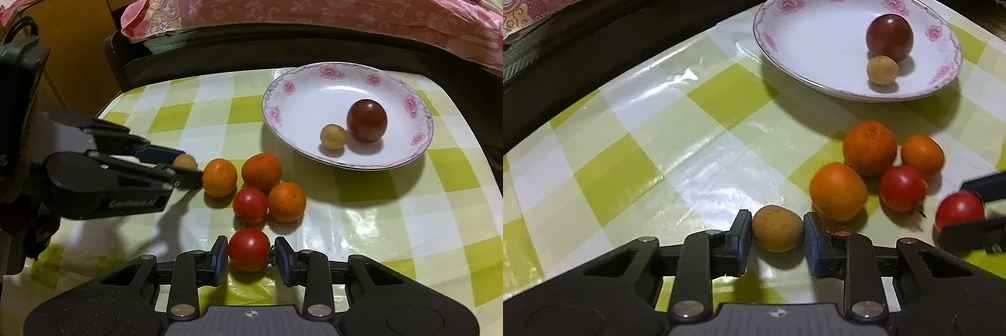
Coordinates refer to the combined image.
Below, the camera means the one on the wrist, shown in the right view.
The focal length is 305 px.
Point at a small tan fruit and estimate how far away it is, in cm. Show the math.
Position in the image: (778, 228)
Endpoints: (777, 205), (777, 252)
Apparent size = 252 - 205 = 47 px
Real size ≈ 2.4 cm
Depth = focal length · real size / apparent size = 305 · 2.4 / 47 = 15.6 cm
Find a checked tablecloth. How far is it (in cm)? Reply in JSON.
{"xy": [620, 166], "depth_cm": 19.8}
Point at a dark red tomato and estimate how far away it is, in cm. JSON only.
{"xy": [889, 37], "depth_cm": 22.6}
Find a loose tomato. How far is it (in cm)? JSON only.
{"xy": [902, 188], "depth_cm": 16.3}
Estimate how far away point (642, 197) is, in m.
0.183
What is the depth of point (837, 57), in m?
0.256
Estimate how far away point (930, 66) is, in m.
0.238
